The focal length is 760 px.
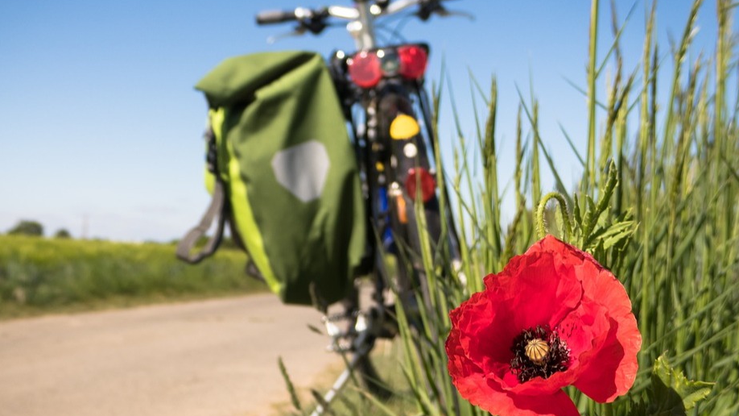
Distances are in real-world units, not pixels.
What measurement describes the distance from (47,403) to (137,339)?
2.31m

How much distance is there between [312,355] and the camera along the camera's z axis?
570 centimetres

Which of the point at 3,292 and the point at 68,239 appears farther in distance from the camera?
the point at 68,239

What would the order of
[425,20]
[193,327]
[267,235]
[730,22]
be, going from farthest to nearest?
[193,327] > [425,20] > [267,235] > [730,22]

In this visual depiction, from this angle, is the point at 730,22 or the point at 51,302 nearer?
the point at 730,22

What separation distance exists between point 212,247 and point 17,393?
2037mm

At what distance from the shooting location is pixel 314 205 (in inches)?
93.6

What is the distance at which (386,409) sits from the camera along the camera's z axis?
1.22 metres

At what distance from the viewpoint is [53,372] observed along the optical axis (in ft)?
14.6

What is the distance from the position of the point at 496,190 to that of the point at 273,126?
1361mm

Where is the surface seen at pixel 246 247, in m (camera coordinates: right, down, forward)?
(-0.41, 0.13, 2.50)

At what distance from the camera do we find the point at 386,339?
2876mm

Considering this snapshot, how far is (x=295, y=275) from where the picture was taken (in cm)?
239

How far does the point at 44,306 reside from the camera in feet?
26.4

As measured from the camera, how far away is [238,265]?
14.4 meters

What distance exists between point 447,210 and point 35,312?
6616mm

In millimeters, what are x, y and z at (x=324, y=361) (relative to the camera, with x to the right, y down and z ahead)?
(-321, 1089, 5419)

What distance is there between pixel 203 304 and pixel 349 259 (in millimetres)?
7985

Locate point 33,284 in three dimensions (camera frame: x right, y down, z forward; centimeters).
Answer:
(-394, 90, 868)

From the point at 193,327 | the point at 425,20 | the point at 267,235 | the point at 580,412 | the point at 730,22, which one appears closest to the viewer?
the point at 580,412

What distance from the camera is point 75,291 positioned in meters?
8.83

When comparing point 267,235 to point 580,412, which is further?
point 267,235

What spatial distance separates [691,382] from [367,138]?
2.03m
